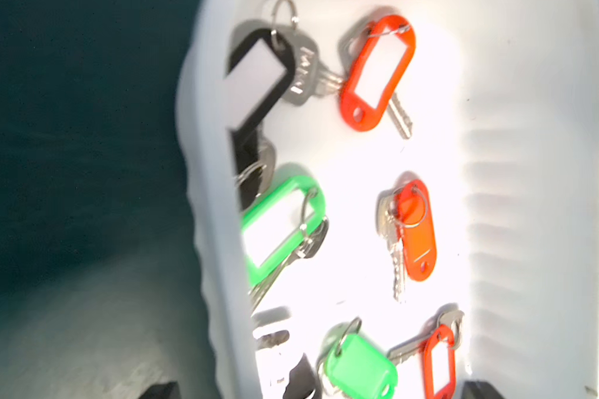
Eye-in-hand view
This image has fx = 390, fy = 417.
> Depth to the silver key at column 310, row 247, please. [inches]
6.2 in from the camera.
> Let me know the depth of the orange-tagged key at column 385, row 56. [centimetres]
Maybe 16.2 cm.
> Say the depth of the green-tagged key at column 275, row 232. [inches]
Its depth is about 5.8 in.
